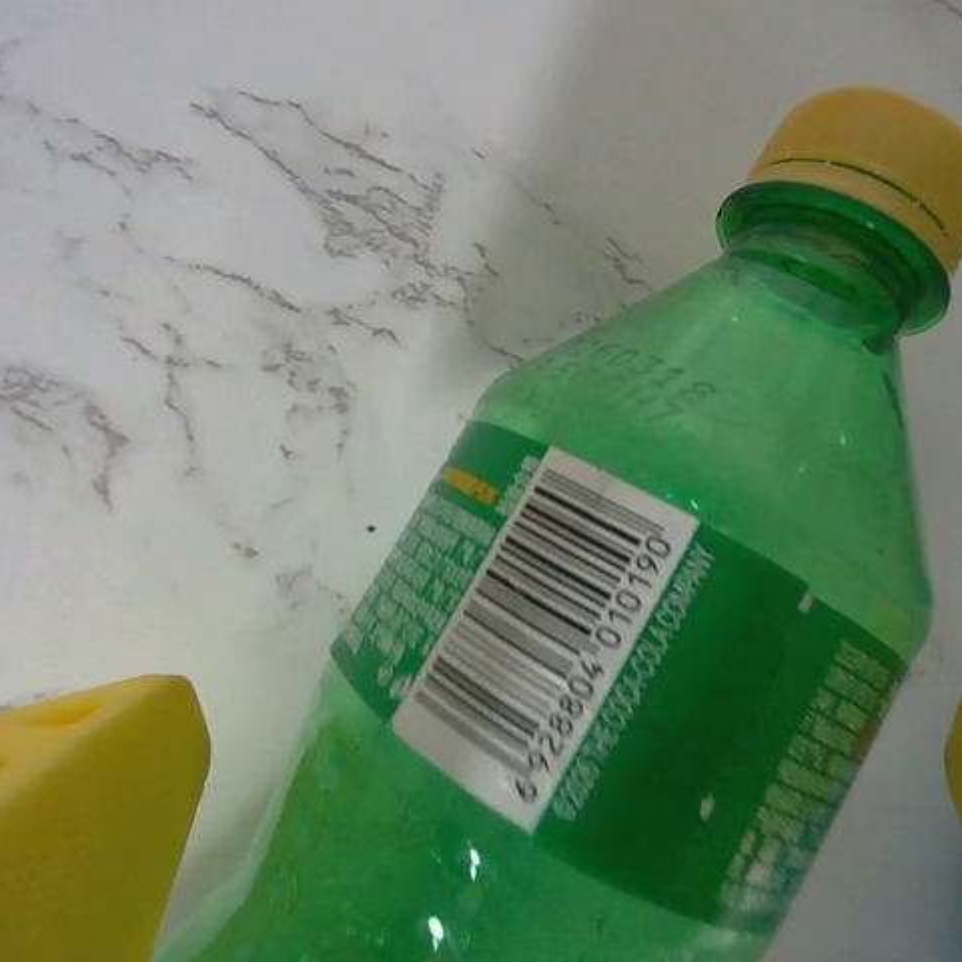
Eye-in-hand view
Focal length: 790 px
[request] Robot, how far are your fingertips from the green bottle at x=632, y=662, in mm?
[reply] 23 mm
